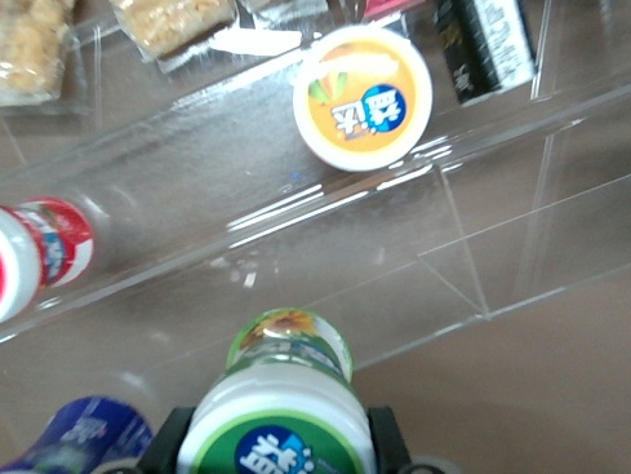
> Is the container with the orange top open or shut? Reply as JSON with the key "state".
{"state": "shut"}
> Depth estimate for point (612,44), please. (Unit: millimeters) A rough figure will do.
Depth: 352 mm.
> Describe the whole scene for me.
The view looks down on clear plastic trays or shelving over a brown surface, holding a red and white container, an orange-topped round one and some wrapped snacks. At the bottom, black gripper fingers sit on either side of a white container with a green label, and a blue container is to its left. The image is a little blurry.
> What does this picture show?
A gripper at the bottom of the view is at a green and white container, with other small packaged goods around it and on clear plastic trays.
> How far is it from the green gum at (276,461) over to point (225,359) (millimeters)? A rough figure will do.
Looks like 112 mm.
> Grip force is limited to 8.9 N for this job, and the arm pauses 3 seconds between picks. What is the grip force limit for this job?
8.9 N
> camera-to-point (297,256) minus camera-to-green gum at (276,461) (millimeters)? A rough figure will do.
Just about 102 mm.
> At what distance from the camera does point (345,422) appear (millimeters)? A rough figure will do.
I'd say 123 mm.
